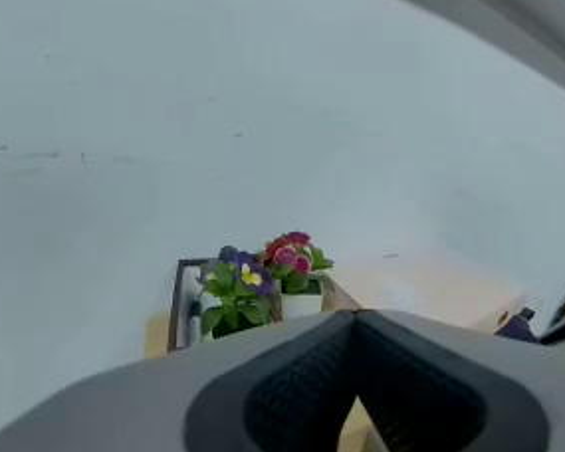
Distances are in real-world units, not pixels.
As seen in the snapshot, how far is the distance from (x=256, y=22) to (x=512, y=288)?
0.63 metres

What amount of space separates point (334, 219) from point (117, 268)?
362mm

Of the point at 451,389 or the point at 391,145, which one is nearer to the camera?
the point at 451,389

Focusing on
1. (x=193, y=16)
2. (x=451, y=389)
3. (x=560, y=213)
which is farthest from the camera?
(x=560, y=213)

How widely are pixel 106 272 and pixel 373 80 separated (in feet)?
1.77

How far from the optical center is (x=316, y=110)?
0.46 meters

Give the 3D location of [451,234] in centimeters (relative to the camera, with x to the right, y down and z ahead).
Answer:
(41.0, 3.4, 66.5)

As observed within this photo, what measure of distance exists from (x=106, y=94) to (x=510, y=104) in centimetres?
88.6

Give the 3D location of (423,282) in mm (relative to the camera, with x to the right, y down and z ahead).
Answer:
(244, 108, 495)

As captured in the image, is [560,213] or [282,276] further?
[560,213]

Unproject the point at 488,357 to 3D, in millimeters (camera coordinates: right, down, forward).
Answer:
(54, 39, 69)

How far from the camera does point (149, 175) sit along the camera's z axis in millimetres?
423

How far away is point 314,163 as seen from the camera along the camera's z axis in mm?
491

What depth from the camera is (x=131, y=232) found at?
442 mm

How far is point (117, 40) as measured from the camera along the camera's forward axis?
345 millimetres

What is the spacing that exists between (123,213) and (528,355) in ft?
1.55

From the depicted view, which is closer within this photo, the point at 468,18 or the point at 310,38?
the point at 310,38

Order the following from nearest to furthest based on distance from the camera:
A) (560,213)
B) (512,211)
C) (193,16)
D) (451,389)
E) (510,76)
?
1. (451,389)
2. (193,16)
3. (510,76)
4. (512,211)
5. (560,213)

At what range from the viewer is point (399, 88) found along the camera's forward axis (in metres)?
0.49

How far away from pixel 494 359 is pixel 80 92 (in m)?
0.49

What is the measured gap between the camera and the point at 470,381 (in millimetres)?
62

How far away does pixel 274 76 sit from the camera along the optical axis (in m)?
0.42

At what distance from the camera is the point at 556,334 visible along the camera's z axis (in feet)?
0.92
